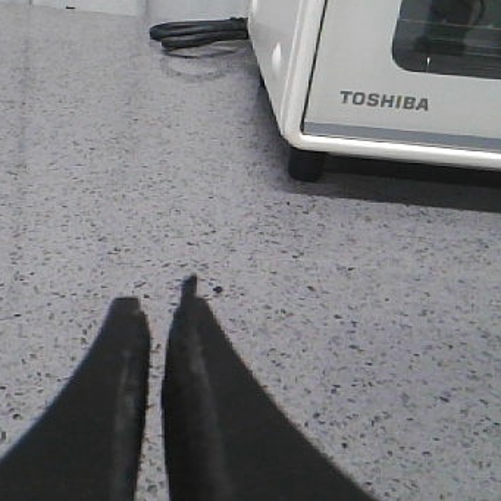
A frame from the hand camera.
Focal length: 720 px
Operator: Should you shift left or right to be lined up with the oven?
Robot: right
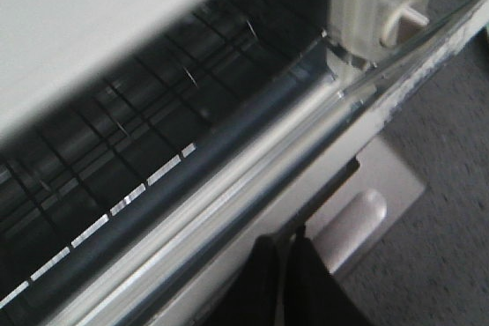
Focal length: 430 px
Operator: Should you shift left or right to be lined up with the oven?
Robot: left
